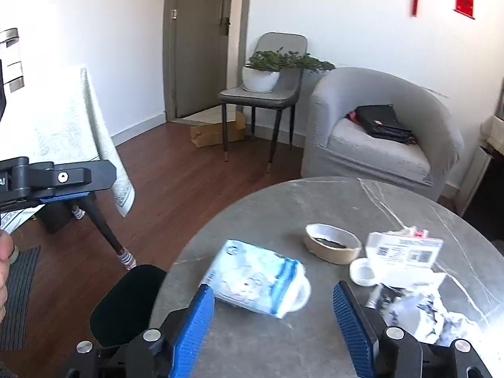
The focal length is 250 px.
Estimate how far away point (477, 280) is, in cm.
22.7
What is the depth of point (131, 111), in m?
1.695
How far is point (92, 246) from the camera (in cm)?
85.9
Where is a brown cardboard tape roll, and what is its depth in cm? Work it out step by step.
Location: (338, 236)
Endpoints: (304, 235), (359, 253)
Apparent size = sqrt((359 - 304)^2 + (253 - 235)^2) = 58 px
Physical size ≈ 5.9 cm
Distance = focal length * physical size / apparent size = 250 * 5.9 / 58 = 25.4 cm
